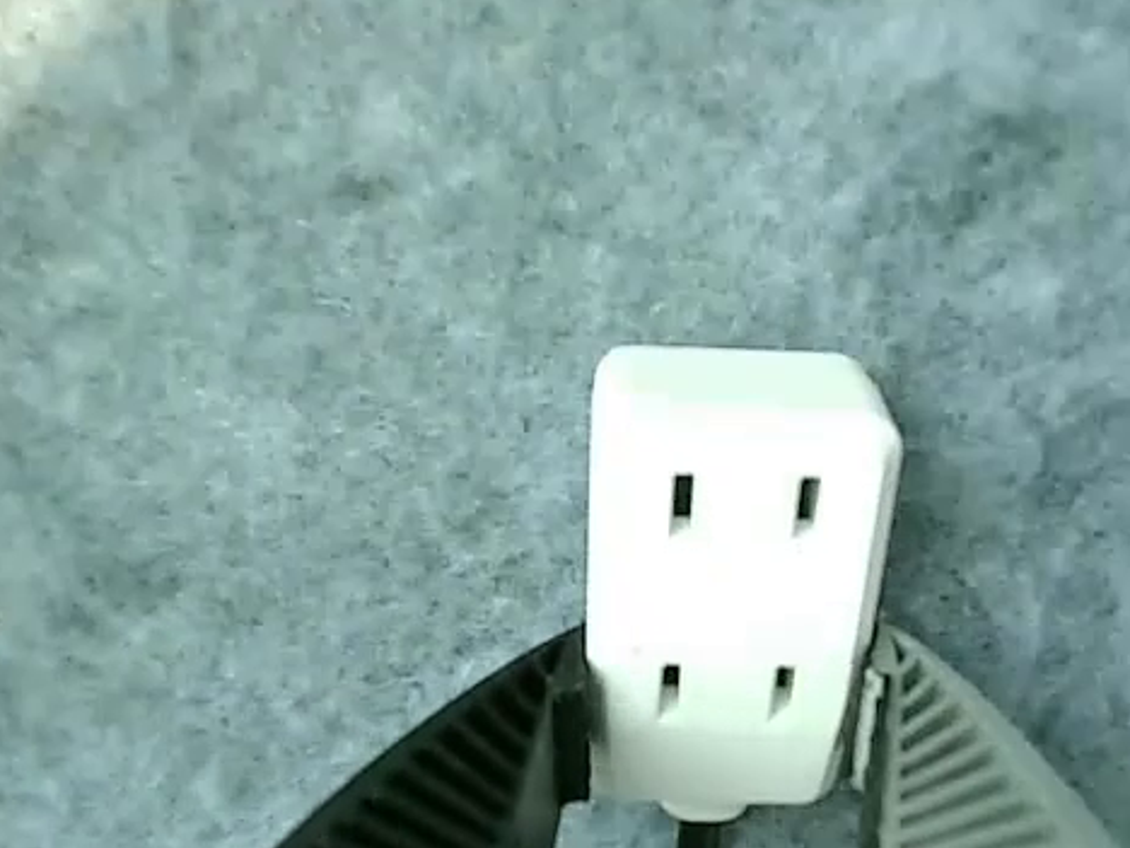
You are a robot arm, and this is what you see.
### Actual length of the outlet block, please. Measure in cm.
around 5.4 centimetres

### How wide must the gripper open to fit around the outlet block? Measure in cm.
Approximately 3.0 centimetres.

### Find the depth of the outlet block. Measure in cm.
I'd say 11.0 centimetres.

